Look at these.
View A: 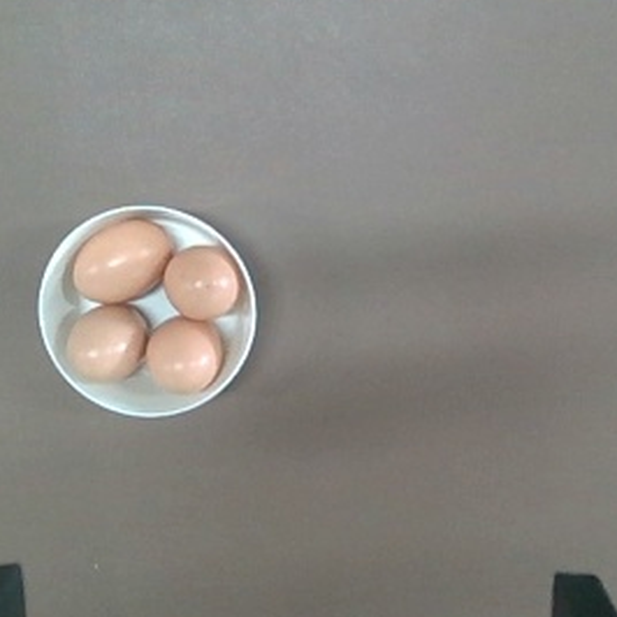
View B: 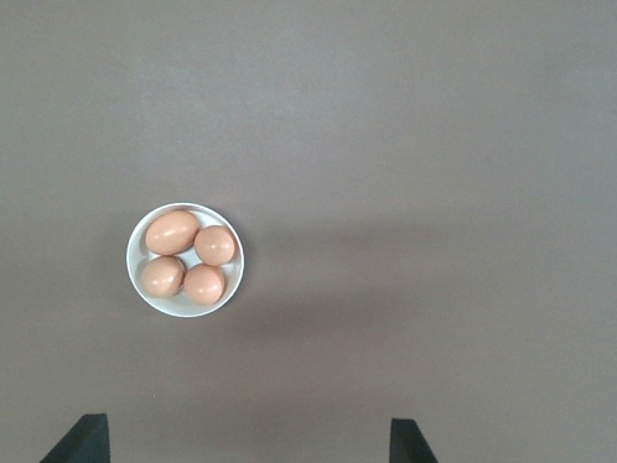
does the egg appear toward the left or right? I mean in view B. Left.
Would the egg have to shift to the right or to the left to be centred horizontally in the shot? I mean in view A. Right.
